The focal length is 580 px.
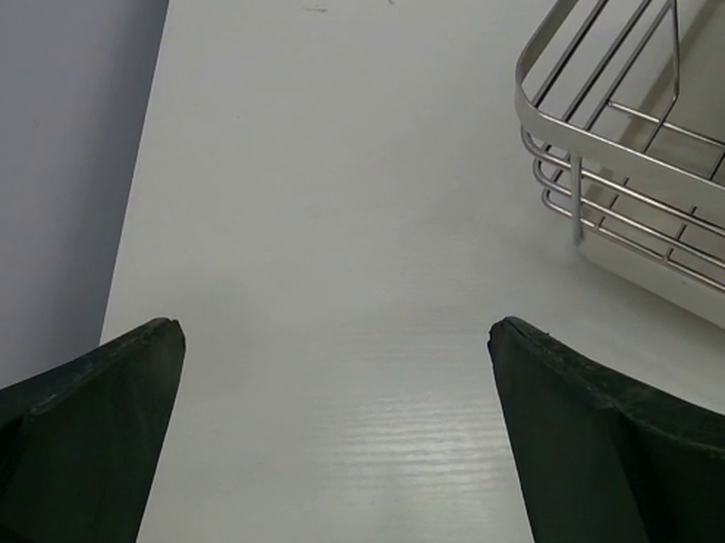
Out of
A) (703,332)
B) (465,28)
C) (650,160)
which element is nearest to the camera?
(650,160)

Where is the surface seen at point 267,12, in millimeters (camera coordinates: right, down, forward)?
(-71, -195, 426)

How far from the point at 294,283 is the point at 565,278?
0.487 feet

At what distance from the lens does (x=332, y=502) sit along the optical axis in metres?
0.28

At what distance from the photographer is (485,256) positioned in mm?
312

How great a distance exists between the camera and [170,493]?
0.983 feet

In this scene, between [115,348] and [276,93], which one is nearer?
[115,348]

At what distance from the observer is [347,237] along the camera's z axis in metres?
0.34

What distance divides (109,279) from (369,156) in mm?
198

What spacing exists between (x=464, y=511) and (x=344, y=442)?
0.217ft

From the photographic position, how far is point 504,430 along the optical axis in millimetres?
276

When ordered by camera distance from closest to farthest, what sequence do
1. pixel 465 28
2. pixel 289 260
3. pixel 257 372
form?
pixel 257 372 → pixel 289 260 → pixel 465 28

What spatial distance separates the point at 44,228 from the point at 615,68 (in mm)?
357

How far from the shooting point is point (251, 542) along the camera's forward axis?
28.1cm

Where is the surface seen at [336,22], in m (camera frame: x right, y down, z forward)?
(-0.018, -0.178, 0.406)

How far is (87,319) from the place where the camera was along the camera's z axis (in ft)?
1.21

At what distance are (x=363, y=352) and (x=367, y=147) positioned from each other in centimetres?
13.1

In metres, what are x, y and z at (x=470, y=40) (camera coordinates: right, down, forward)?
(0.071, -0.151, 0.373)

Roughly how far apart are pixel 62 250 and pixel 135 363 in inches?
11.01

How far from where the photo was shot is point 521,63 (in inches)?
7.39

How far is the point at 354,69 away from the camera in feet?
1.26

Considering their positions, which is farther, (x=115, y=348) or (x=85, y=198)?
(x=85, y=198)

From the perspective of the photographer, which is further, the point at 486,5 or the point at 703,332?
the point at 486,5
